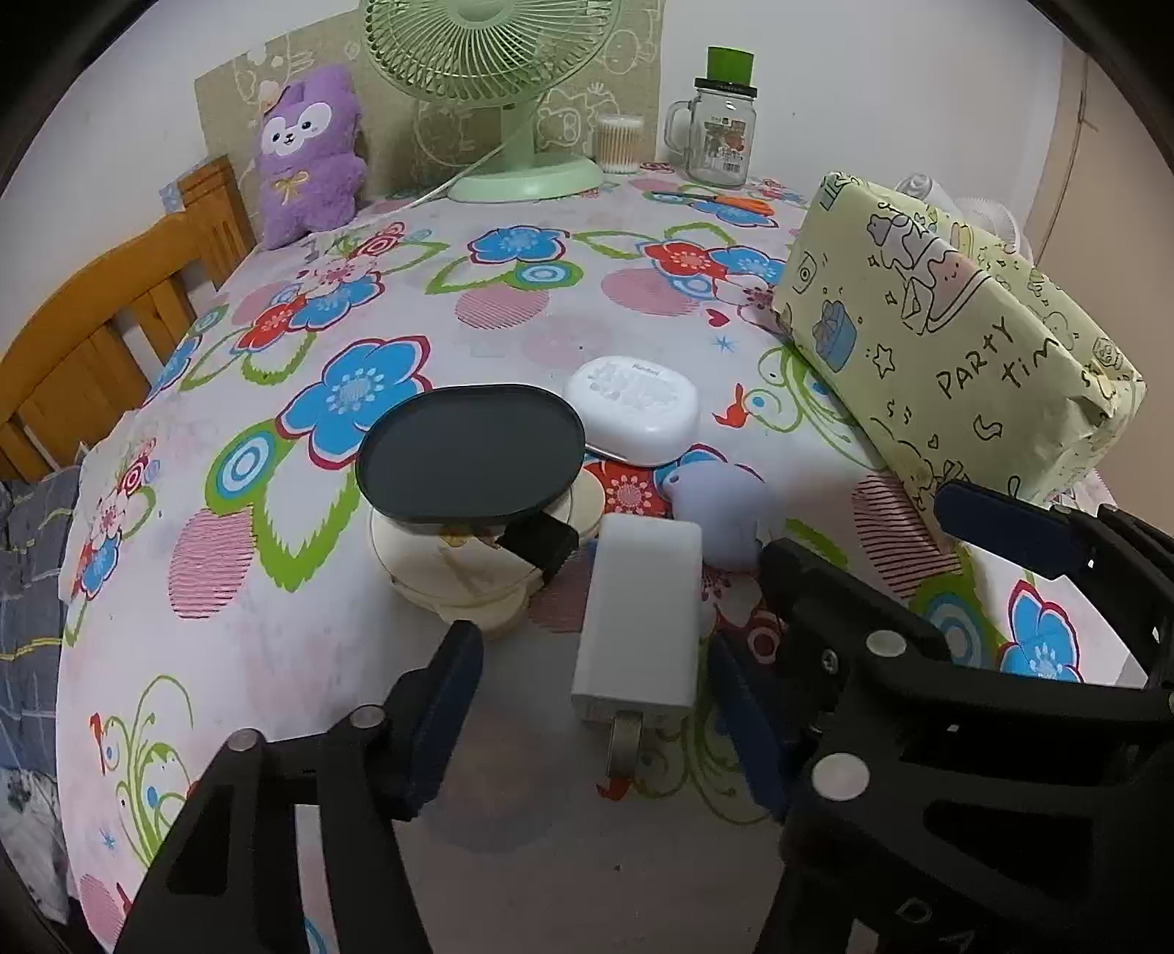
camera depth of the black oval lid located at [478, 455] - 0.13 metres
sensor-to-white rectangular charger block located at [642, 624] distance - 0.09 metres
